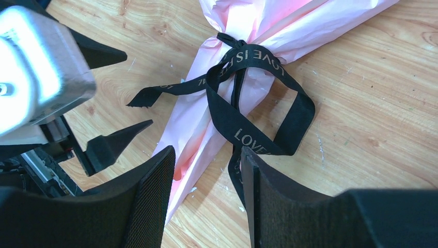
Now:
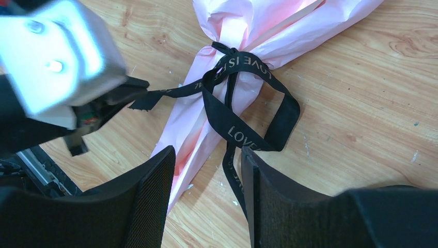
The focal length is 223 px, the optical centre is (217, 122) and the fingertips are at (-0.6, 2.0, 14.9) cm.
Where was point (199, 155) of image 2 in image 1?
[203, 157]
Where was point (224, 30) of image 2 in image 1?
[231, 19]
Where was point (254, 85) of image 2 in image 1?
[264, 82]
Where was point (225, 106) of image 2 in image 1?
[231, 105]
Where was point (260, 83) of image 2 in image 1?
[270, 80]
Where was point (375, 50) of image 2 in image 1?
[405, 42]
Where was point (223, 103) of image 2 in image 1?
[229, 102]
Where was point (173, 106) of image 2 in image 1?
[174, 103]
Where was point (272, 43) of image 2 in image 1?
[286, 34]
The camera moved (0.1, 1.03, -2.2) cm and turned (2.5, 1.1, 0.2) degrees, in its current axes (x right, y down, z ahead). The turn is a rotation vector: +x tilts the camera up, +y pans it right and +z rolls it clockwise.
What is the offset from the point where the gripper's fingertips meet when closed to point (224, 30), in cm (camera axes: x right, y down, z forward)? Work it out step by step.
Match in image 1: (231, 19)
Lens distortion: small
Corrected for the turn = (231, 19) rotated by (-2.5, -1.1, -0.2) degrees = (226, 31)
Shift in x = 226 − 224 = 2 px, too small to triangulate
Depth ≈ 23.2 cm
Right of the camera = (x − centre x) × depth / focal length = (224 − 217) × 23.2 / 223 = 0.7 cm
Down from the camera = (y − centre y) × depth / focal length = (30 − 122) × 23.2 / 223 = -9.6 cm
From the fingertips = (right, down, depth) − fingertips = (0.7, -9.6, 23.2) − (-0.6, 2.0, 14.9) = (1.3, -11.6, 8.3) cm
Would closing now pinch that exact spot? no
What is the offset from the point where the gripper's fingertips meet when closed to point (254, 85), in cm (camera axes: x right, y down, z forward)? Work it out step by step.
Match in image 1: (264, 82)
Lens distortion: small
Corrected for the turn = (264, 82) rotated by (-2.5, -1.1, -0.2) degrees = (259, 92)
Shift in y = 92 − 85 = 7 px, too small to triangulate
Depth ≈ 22.4 cm
Right of the camera = (x − centre x) × depth / focal length = (254 − 217) × 22.4 / 223 = 3.7 cm
Down from the camera = (y − centre y) × depth / focal length = (85 − 122) × 22.4 / 223 = -3.7 cm
From the fingertips = (right, down, depth) − fingertips = (3.7, -3.7, 22.4) − (-0.6, 2.0, 14.9) = (4.3, -5.7, 7.5) cm
Would closing now pinch that exact spot? no
